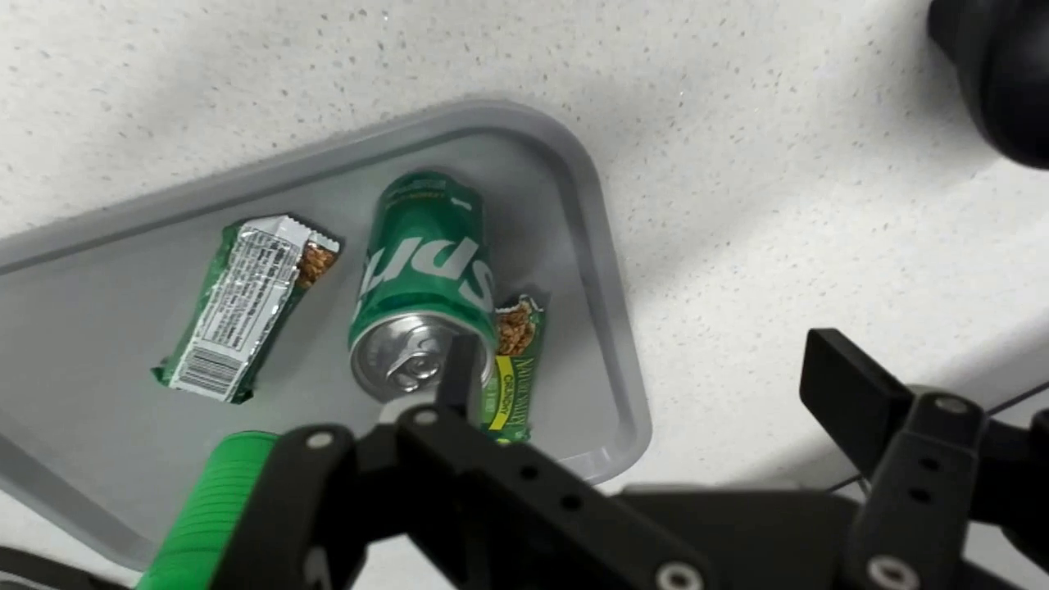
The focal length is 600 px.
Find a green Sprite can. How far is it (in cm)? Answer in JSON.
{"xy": [424, 297], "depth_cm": 21.3}
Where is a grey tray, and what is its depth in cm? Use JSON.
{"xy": [111, 437], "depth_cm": 38.6}
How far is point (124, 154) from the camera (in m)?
0.274
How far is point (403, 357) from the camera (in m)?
0.222
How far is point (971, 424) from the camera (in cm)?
10.6
